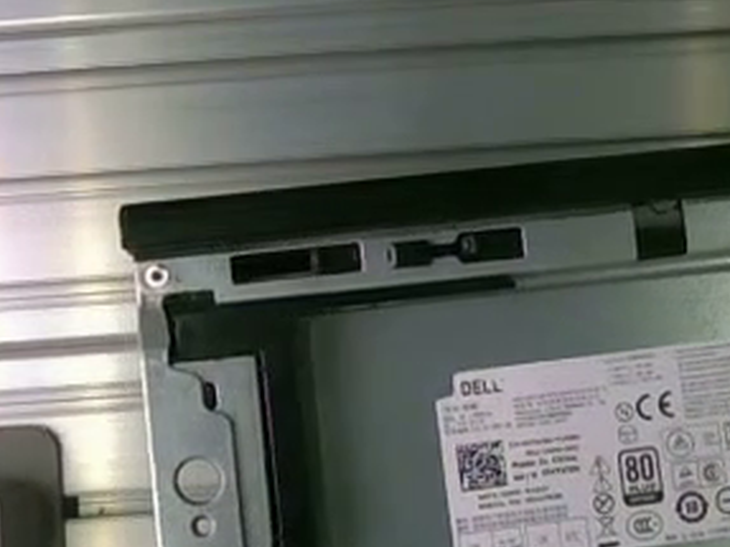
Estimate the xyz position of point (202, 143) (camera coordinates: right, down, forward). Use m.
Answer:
(-0.061, -0.048, 0.375)

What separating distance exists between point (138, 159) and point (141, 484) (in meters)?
0.120

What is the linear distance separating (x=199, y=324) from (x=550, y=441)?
7.9 centimetres

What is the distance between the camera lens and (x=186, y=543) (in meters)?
0.195

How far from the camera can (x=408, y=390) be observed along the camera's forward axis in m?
0.215

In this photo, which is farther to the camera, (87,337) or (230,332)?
(87,337)

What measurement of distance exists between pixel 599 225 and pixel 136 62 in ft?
0.734

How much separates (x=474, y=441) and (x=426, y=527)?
2.1 cm

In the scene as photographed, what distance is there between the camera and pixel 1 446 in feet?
1.172

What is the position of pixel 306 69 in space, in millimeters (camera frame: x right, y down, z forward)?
(-22, -75, 380)

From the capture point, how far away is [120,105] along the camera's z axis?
1.230 feet

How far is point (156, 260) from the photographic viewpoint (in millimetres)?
205

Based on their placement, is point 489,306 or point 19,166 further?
point 19,166

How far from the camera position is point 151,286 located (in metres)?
0.205

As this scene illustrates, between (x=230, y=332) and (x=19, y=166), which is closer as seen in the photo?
(x=230, y=332)

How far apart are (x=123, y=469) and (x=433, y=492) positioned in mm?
183

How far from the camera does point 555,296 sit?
0.714 ft

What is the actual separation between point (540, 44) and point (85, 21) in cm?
17.1

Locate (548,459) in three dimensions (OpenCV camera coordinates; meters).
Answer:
(0.039, 0.040, 0.215)

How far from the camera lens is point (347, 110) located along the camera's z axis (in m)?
0.379

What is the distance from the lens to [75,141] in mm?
373
